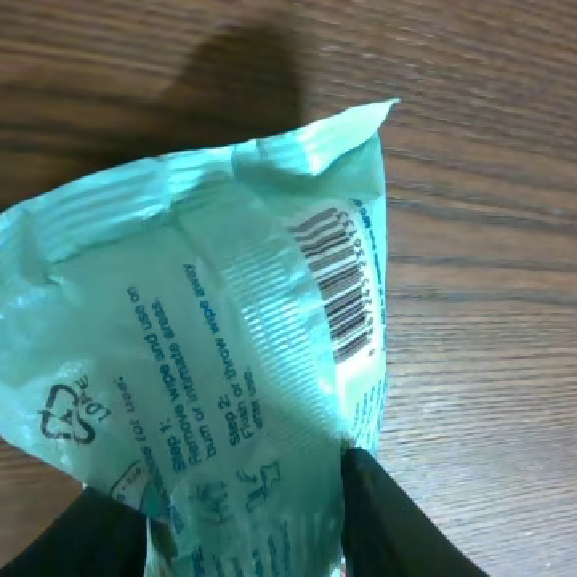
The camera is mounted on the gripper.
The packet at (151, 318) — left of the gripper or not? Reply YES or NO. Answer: YES.
